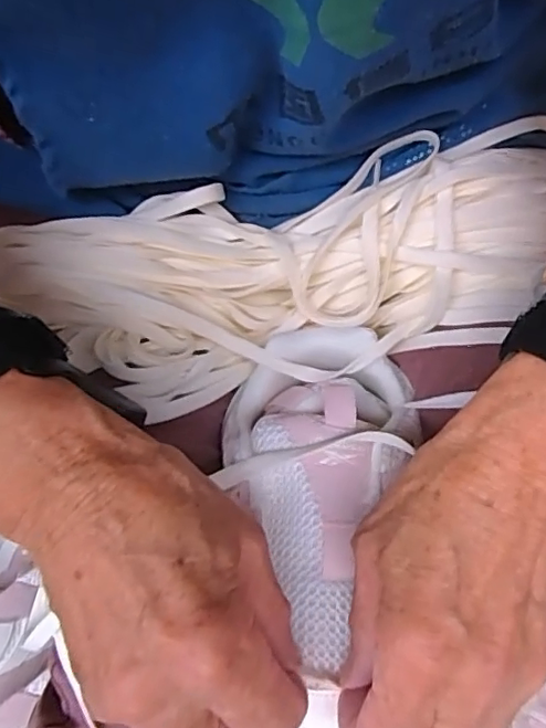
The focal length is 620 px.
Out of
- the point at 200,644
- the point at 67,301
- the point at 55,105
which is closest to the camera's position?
the point at 200,644

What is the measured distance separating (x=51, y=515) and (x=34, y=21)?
17.0cm

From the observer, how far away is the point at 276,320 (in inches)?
13.64

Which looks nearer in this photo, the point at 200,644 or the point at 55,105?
the point at 200,644

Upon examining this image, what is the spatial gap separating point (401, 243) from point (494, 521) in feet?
0.510

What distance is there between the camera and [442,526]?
0.661 feet

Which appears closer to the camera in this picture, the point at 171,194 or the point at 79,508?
the point at 79,508

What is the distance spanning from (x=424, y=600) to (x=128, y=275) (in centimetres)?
21.2

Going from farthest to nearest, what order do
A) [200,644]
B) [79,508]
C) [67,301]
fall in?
[67,301]
[79,508]
[200,644]

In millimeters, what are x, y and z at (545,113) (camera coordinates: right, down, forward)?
(156, -144, 341)

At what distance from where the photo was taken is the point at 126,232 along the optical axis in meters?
0.321

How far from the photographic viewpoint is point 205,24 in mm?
240

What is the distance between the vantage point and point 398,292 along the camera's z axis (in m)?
0.327

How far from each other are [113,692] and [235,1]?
0.793 ft

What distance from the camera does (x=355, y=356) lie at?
32.4cm

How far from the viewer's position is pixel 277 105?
0.281 meters

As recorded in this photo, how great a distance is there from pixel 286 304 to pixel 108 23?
0.550 ft

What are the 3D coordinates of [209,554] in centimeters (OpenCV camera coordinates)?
(-1.9, 5.9, 19.8)

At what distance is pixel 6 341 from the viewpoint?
0.722 feet

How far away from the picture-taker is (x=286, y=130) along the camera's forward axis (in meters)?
0.284

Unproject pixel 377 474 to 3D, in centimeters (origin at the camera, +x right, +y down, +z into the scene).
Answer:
(4.6, 4.8, 27.4)

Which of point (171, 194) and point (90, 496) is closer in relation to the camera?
point (90, 496)

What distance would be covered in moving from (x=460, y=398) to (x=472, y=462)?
92 mm
